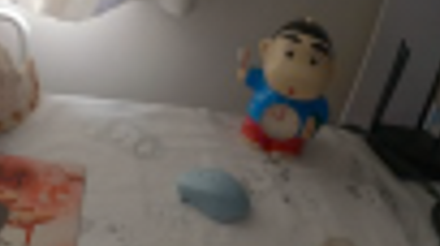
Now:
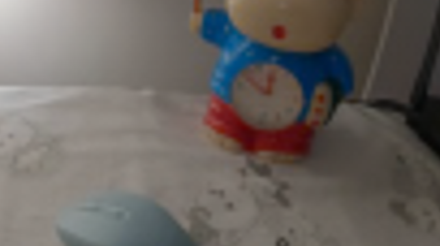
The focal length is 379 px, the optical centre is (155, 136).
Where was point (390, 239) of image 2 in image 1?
[345, 204]
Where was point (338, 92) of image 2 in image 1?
[319, 121]
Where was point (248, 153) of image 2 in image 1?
[266, 151]
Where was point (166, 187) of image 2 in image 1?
[224, 168]
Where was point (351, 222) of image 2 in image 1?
[323, 193]
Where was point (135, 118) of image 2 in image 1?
[200, 128]
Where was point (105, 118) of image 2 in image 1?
[182, 126]
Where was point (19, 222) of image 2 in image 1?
[150, 183]
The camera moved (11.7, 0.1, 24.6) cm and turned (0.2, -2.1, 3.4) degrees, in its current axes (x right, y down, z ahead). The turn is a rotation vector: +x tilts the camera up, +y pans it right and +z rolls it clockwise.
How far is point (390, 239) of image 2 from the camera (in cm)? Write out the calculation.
Same point in image 1: (345, 204)
Lens distortion: too large to triangulate
Depth by eye ≈ 26.6 cm
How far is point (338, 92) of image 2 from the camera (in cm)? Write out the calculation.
Same point in image 1: (319, 121)
Lens distortion: too large to triangulate
Depth by eye ≈ 30.3 cm
